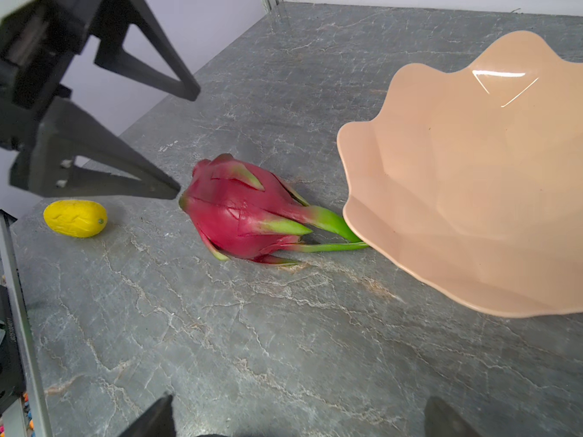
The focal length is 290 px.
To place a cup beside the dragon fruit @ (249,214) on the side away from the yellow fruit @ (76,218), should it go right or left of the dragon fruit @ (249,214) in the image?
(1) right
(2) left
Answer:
(1)
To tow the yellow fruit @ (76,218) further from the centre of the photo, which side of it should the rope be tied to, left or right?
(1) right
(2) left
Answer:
(2)
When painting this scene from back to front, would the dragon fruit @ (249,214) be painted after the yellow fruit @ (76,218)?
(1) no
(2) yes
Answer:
(2)
